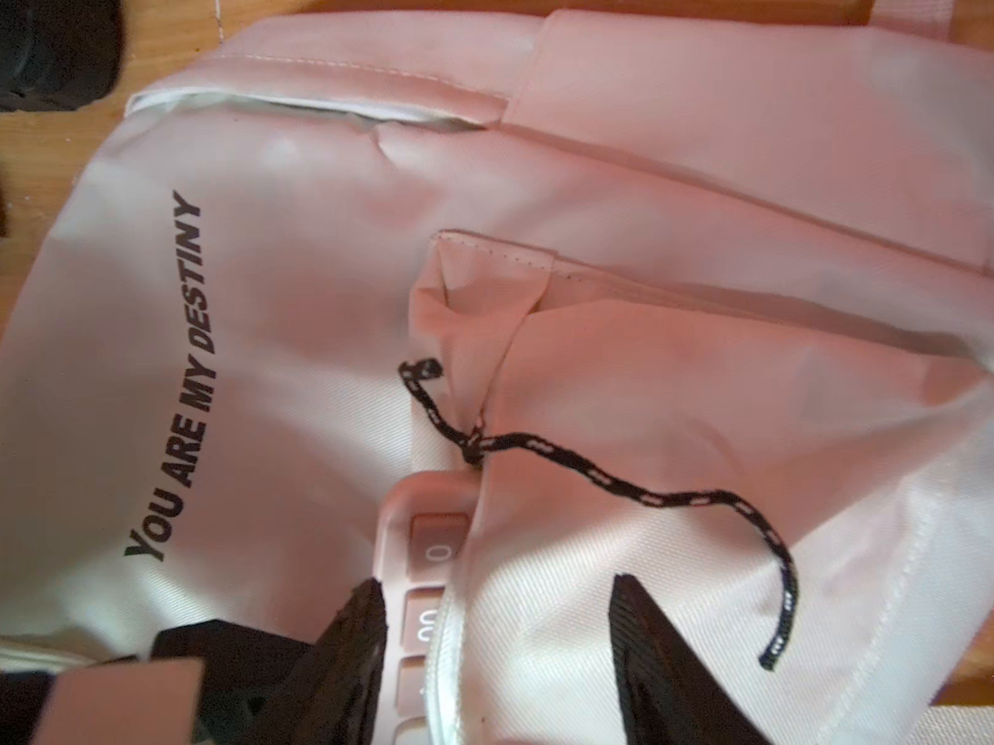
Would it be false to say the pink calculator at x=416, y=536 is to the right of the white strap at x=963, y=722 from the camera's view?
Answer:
yes
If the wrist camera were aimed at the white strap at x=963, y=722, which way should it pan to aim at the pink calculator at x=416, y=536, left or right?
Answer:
left
